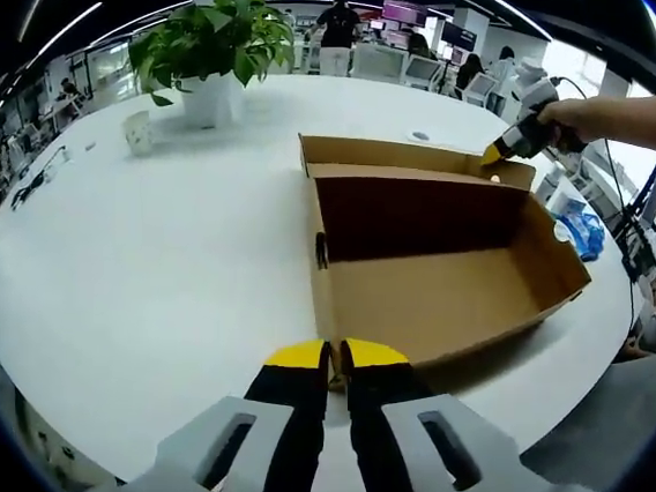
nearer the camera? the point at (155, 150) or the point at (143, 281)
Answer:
The point at (143, 281)
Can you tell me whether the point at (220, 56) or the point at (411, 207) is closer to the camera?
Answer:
The point at (411, 207)
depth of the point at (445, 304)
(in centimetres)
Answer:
21.3 centimeters
